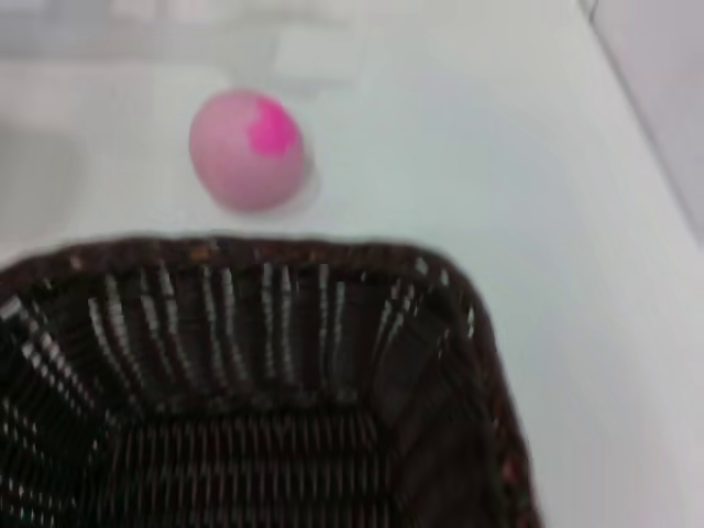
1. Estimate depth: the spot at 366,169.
The depth is 43.4 cm.
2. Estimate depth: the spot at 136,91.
The depth is 46.4 cm.
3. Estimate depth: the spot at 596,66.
The depth is 51.1 cm.
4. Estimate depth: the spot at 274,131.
The depth is 38.1 cm.
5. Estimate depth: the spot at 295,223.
The depth is 40.5 cm.
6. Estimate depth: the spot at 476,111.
The depth is 47.5 cm.
